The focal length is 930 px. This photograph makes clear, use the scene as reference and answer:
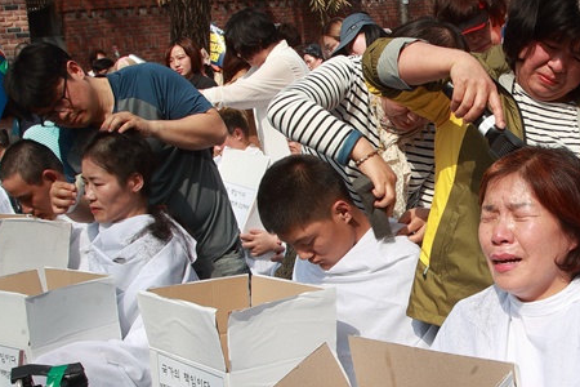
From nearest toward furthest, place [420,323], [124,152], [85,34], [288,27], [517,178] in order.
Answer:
1. [517,178]
2. [420,323]
3. [124,152]
4. [288,27]
5. [85,34]

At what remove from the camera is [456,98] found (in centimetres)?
200

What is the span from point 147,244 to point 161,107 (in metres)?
0.52

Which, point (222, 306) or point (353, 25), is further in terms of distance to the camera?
point (353, 25)

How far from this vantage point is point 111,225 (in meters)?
3.38

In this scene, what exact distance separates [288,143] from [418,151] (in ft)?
7.95

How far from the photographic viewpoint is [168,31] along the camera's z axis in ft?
48.1

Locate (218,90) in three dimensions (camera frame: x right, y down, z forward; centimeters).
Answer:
(-37, -52, 477)

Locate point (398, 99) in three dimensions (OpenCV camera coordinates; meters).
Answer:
(0.27, -0.23, 2.29)

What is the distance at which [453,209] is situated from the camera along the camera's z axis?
2322 millimetres

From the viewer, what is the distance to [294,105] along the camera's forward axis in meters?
2.44

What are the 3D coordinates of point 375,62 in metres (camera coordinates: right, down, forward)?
(0.21, -0.31, 2.25)

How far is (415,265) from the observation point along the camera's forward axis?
8.82ft

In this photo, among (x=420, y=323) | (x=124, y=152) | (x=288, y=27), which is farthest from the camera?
(x=288, y=27)

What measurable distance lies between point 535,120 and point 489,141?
0.25 m

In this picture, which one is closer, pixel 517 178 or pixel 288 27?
pixel 517 178

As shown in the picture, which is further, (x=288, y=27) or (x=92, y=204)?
(x=288, y=27)

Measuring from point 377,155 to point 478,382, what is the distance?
776 millimetres

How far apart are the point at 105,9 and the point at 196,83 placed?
8.57 meters

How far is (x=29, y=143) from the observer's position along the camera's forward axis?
156 inches

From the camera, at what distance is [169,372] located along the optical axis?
2420mm

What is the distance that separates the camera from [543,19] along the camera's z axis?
2142 mm

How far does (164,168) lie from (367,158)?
1.29 meters
